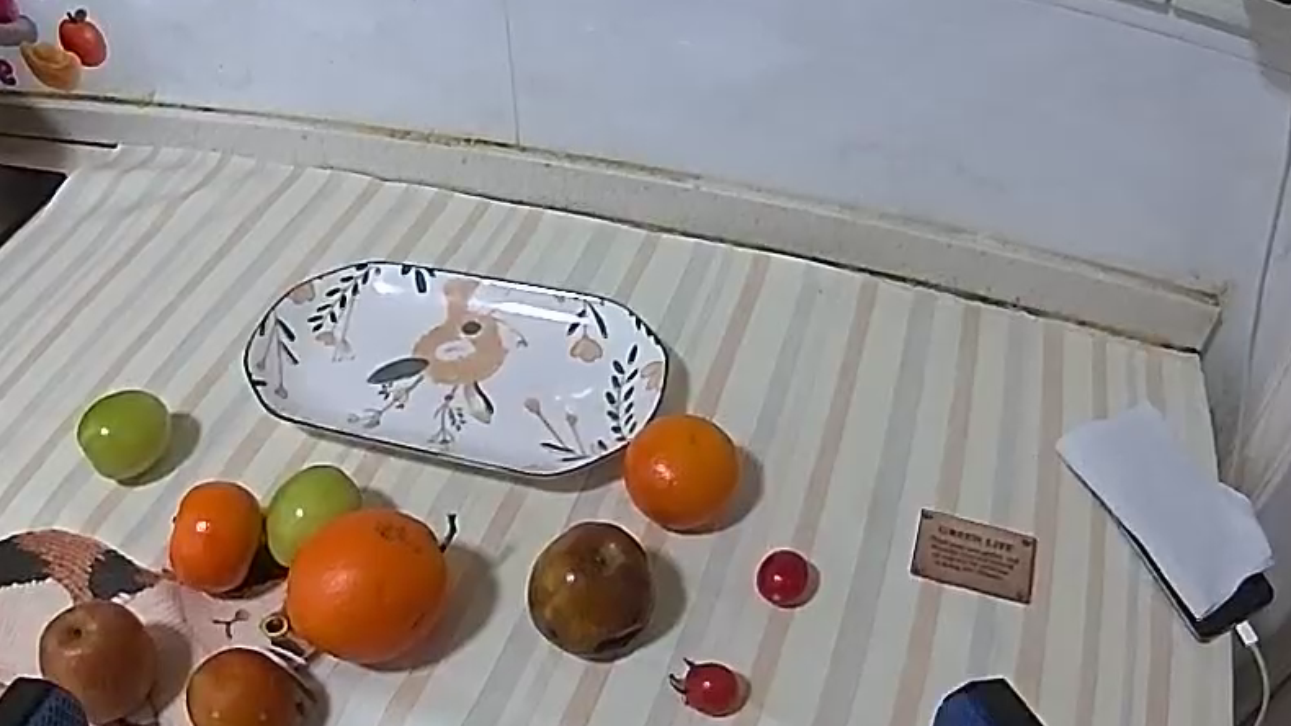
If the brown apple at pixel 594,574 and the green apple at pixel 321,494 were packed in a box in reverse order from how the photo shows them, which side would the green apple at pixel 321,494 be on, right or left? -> right
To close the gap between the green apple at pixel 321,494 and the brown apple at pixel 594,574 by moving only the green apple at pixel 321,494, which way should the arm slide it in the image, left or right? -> right
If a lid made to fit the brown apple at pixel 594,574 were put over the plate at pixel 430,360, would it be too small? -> yes
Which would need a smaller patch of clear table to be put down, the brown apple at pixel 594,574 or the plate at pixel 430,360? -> the brown apple
